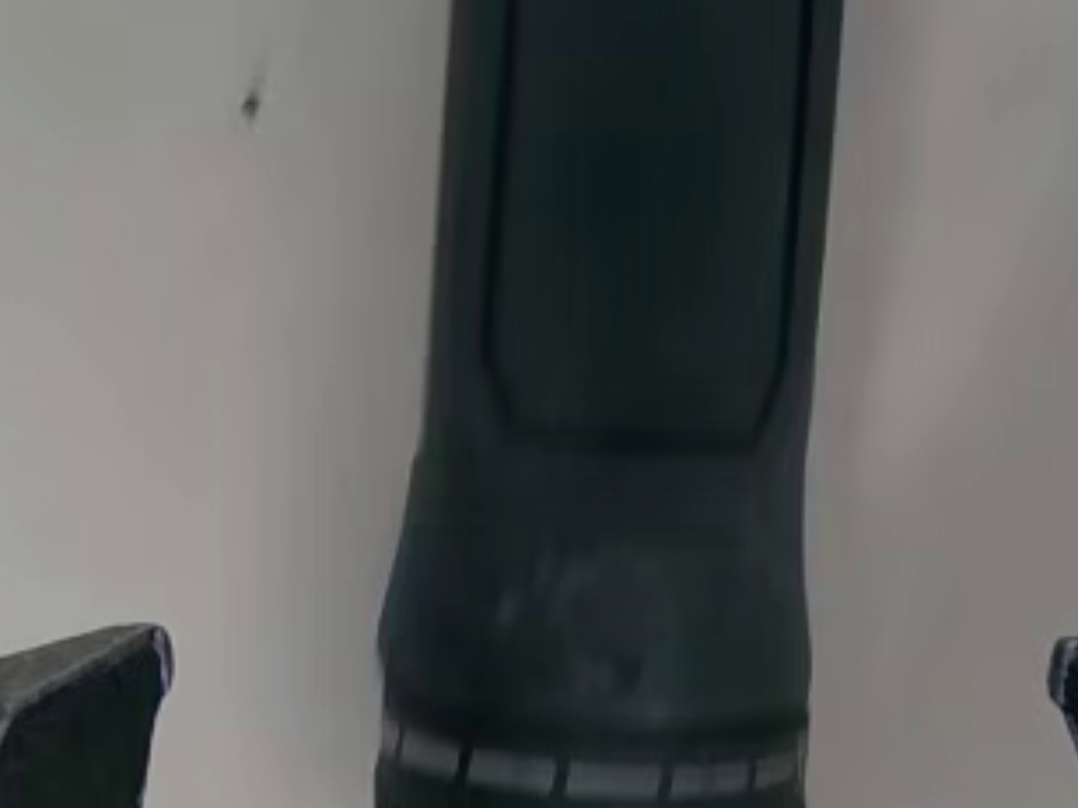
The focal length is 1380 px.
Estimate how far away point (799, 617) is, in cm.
10.9
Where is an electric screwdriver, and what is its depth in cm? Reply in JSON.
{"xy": [593, 620], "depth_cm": 10.1}
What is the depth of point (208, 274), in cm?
12.7
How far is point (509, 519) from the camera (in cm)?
10.2
